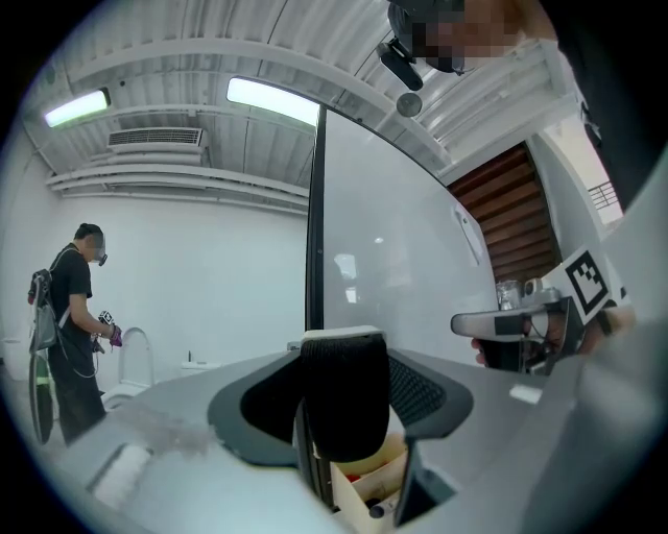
The nearer to the camera, of the whiteboard @ (391, 262) and the eraser @ (348, 392), is the eraser.
As far as I can tell, point (246, 210) is 1.8 m from the camera.
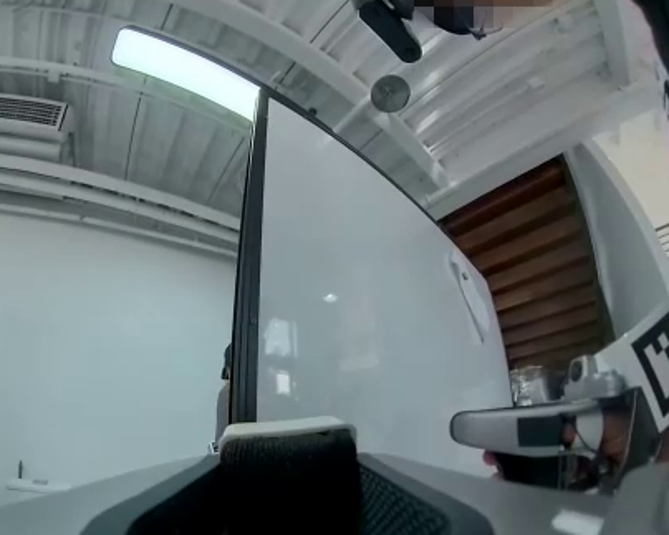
The nearer to the camera, of point (495, 398) and point (282, 148), is point (282, 148).
As far as I can tell, point (409, 353) is 0.4 m from the camera.
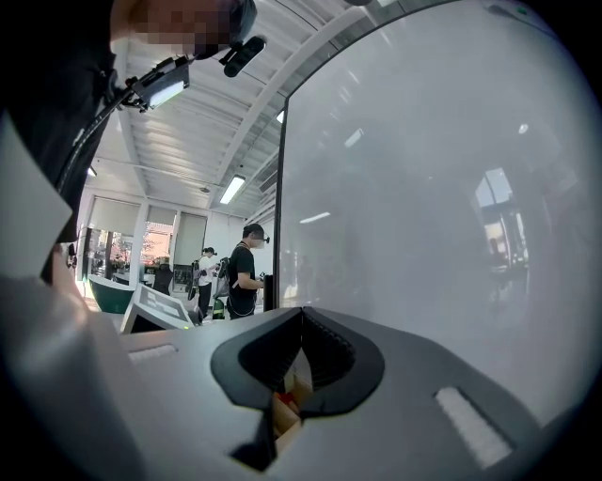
The nearer to the camera, of point (297, 136) and point (321, 131), is point (321, 131).
As far as I can tell, point (245, 219) is 4.4 m from the camera.
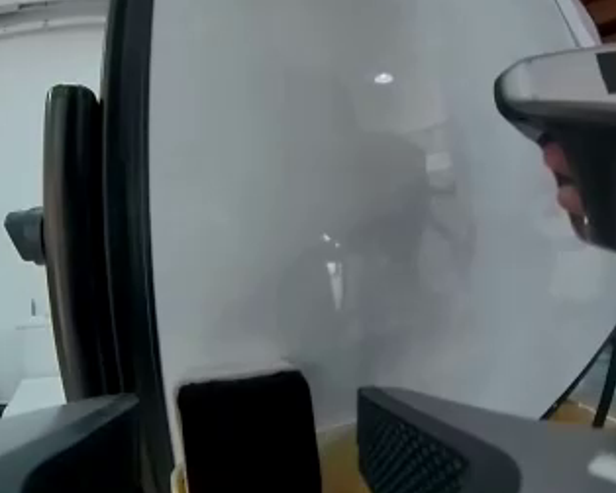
The nearer to the camera, of point (465, 24) and point (161, 179), is point (161, 179).
As far as I can tell, point (448, 197) is 0.2 m from the camera.
